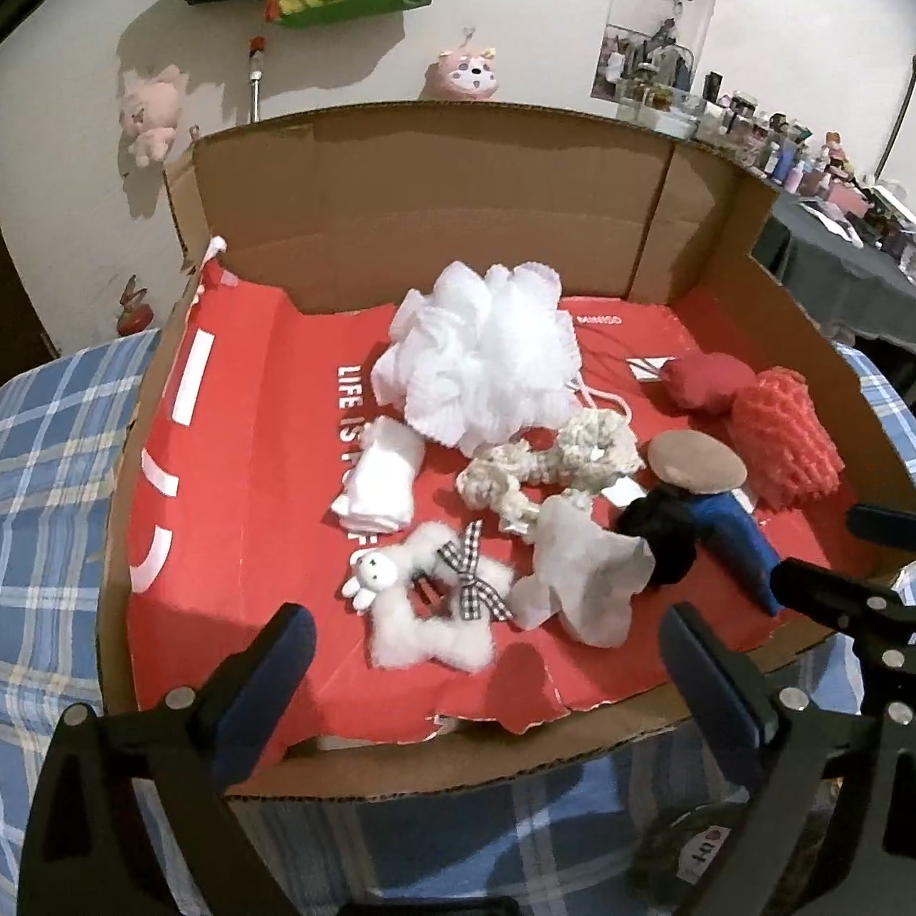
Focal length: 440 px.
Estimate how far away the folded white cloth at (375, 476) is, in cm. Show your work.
Actual size ~ 2.7 cm
Endpoints: (353, 468), (413, 491)
Size in the image = sqrt((413 - 353)**2 + (491 - 468)**2) = 64 px
Distance = focal length * actual size / size in the image = 440 * 2.7 / 64 = 18.6 cm
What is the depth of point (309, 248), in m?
0.215
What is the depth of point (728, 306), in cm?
27.2
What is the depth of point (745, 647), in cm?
16.0
